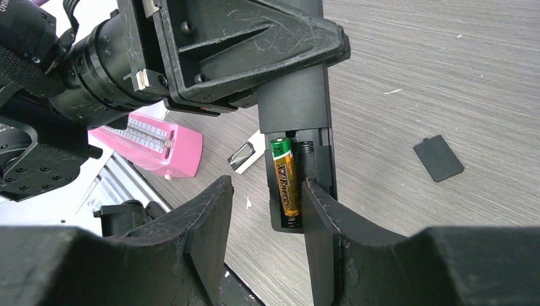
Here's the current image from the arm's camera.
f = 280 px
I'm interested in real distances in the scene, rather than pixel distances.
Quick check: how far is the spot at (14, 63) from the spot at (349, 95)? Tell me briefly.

408 millimeters

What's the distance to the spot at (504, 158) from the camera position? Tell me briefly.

Around 333 millimeters.

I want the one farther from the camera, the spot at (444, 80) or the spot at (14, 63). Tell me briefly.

The spot at (444, 80), by depth.

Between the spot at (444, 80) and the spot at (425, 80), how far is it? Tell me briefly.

About 25 millimeters, straight-line.

